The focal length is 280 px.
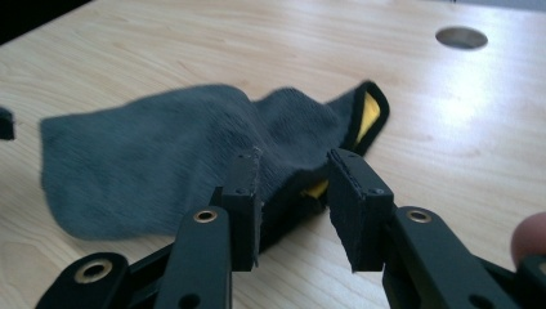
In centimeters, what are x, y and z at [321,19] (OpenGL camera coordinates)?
(6.3, 17.2, -35.7)

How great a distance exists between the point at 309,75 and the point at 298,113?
0.277 feet

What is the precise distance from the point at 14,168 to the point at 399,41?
397 mm

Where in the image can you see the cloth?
[292, 171]

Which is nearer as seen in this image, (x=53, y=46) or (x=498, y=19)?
(x=498, y=19)

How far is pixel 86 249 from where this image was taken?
7.40 inches

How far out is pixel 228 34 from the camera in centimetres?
35.6

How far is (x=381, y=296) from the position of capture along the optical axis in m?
0.153

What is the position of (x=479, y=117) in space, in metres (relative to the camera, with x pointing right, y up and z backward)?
(0.170, 0.030, -0.228)

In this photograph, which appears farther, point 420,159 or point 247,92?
point 247,92

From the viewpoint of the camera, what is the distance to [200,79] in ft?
0.981

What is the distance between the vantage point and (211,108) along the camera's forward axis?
0.636ft

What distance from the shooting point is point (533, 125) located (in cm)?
21.7

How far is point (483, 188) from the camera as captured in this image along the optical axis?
0.187 meters

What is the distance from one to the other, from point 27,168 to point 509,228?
0.365 metres

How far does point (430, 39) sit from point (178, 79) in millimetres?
281

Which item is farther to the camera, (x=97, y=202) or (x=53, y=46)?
(x=53, y=46)

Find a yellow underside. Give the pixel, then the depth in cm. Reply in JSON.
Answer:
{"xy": [370, 112], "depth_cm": 23.1}

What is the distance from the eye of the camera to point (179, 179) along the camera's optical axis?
188 mm
